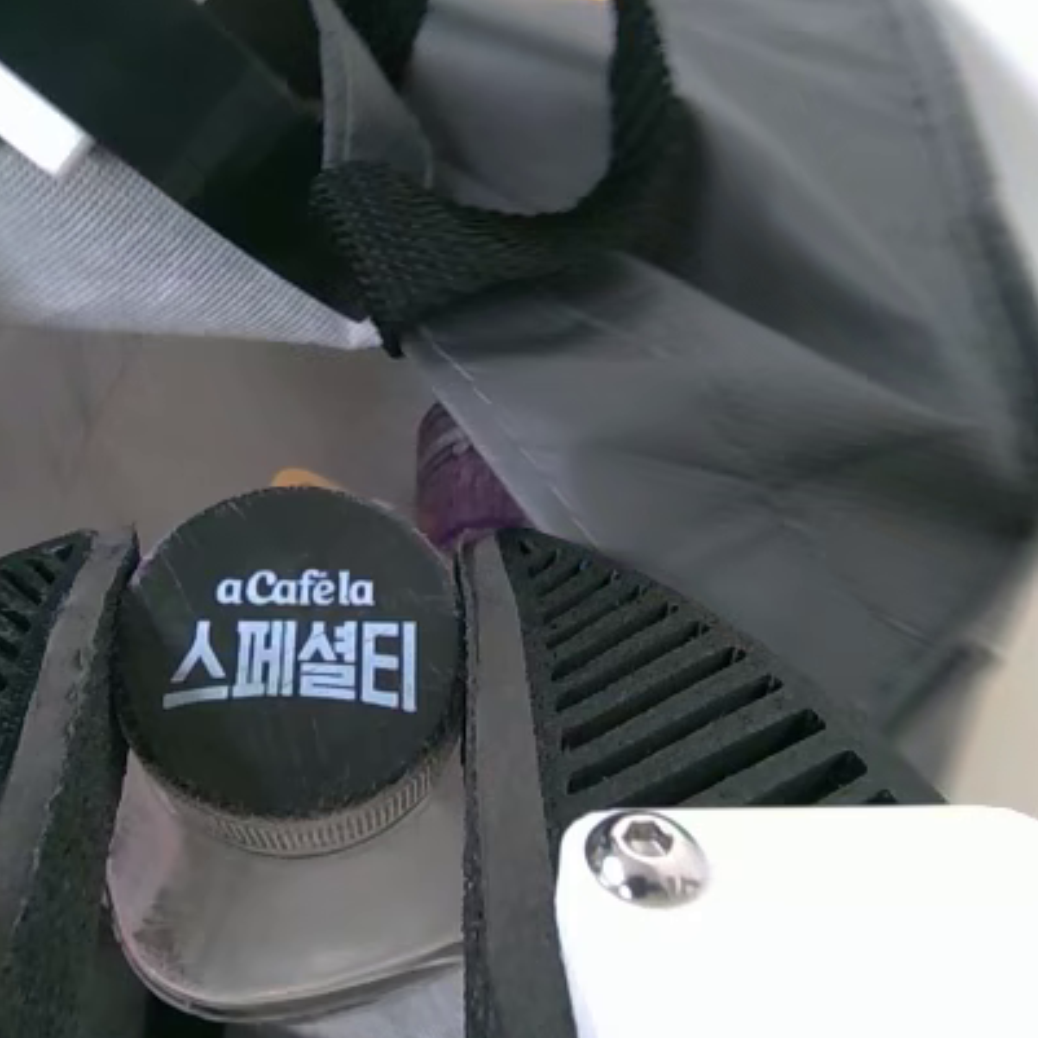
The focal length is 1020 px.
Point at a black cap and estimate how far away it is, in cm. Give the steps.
Pixel: (293, 627)
Edge pixels: (289, 490), (289, 850)
Size in the image = 850 − 490 = 360 px
Physical size ≈ 3.8 cm
Depth = focal length × physical size ÷ size in the image = 1020 × 3.8 ÷ 360 = 10.8 cm
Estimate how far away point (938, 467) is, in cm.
12.6
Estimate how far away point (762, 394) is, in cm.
13.0
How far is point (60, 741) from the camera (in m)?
0.083
